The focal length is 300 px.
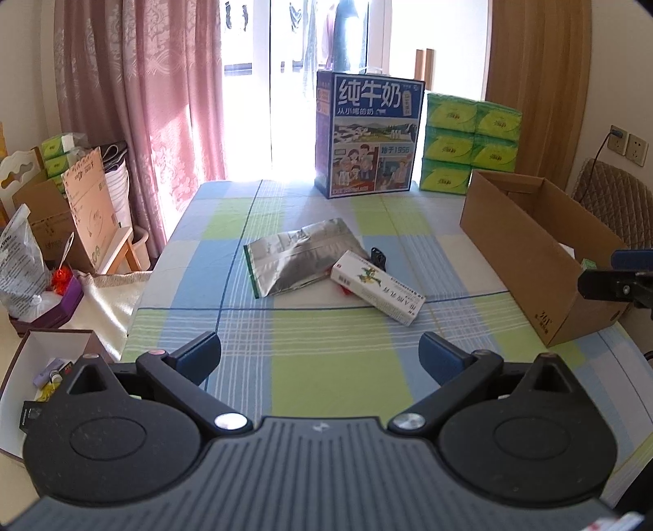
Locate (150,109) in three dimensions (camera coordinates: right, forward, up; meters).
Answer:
(-0.857, 1.227, 0.758)

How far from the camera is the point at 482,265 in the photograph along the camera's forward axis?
48.8 centimetres

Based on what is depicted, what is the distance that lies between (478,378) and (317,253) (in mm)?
364

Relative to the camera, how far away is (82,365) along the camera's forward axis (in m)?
0.069

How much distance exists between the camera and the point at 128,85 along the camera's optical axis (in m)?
1.096

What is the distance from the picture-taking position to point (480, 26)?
57.0 centimetres

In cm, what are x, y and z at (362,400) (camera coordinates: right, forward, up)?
(4.4, 29.1, -14.5)

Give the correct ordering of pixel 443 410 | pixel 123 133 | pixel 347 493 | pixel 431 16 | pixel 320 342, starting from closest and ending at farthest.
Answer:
pixel 347 493 < pixel 443 410 < pixel 320 342 < pixel 431 16 < pixel 123 133

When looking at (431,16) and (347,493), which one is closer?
(347,493)

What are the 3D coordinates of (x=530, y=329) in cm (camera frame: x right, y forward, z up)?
(31.1, 36.3, -10.2)

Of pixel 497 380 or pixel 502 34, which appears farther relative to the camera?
pixel 502 34

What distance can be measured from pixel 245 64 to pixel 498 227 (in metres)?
1.530

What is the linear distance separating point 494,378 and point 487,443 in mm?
38

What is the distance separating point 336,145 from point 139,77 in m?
1.253

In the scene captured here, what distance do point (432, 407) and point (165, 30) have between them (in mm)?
1691

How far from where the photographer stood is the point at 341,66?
5.960ft

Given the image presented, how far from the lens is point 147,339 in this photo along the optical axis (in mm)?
339

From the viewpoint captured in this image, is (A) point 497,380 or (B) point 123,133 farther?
(B) point 123,133

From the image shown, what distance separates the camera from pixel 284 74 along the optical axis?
4.926 ft

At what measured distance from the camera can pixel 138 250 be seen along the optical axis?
1.392m

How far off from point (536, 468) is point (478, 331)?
0.378m

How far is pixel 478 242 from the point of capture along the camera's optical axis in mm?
523

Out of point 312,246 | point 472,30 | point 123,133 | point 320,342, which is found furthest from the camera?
point 123,133
